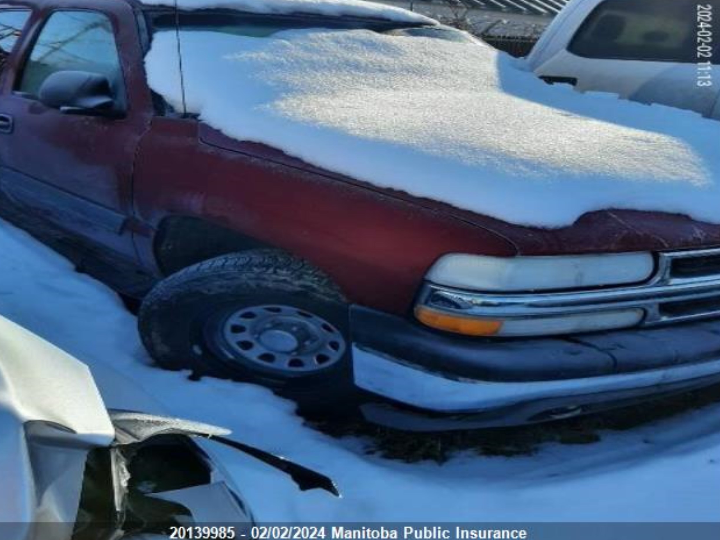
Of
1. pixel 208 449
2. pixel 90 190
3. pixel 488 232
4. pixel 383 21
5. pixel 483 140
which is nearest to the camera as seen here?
pixel 208 449

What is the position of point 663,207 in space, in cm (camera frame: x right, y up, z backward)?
(98, 20, -239)

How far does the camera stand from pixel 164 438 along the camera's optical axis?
1634mm

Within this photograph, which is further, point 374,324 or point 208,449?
point 374,324

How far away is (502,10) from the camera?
11.9m

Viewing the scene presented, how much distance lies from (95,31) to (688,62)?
3.28 m

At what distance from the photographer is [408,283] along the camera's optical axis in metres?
2.25

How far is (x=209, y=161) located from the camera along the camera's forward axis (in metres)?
2.65

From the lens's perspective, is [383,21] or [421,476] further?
[383,21]

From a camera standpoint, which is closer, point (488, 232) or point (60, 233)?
point (488, 232)

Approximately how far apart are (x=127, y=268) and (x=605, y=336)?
2122 millimetres

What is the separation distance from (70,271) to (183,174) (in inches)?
52.5

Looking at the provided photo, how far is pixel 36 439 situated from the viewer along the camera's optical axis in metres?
1.29

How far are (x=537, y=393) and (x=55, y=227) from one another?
2.64 m

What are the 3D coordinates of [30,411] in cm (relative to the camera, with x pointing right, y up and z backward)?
(-60, -26, -135)

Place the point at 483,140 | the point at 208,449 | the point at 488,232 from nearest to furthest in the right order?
the point at 208,449, the point at 488,232, the point at 483,140

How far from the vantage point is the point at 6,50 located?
3.97m

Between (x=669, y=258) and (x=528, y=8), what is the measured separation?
1088cm

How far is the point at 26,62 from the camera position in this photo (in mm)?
3797

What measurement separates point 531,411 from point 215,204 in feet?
4.21

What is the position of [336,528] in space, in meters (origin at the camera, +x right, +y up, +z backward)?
(-0.07, -0.75, -2.15)

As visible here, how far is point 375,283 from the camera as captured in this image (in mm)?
2299

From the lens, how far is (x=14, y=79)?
12.5 ft
